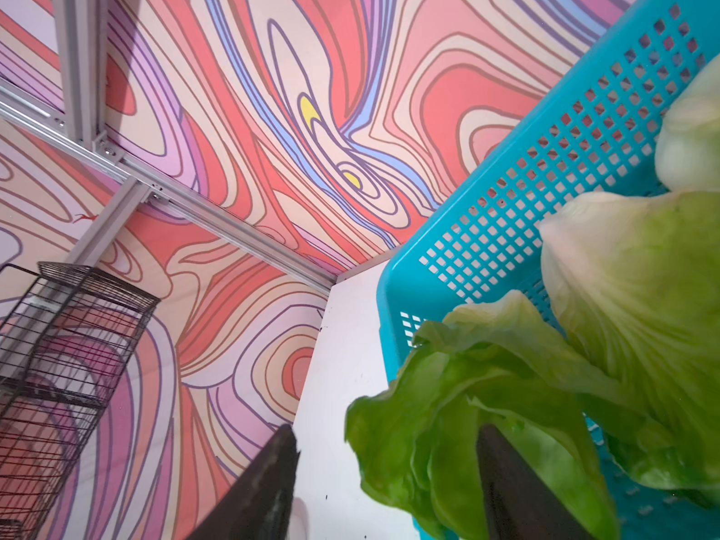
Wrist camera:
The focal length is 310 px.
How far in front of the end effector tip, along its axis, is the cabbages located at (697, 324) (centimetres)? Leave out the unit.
3.5
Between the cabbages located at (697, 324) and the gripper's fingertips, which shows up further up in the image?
the cabbages located at (697, 324)
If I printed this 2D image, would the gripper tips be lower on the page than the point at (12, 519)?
no
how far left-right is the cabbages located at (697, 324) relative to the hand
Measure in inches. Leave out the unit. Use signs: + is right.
4.7
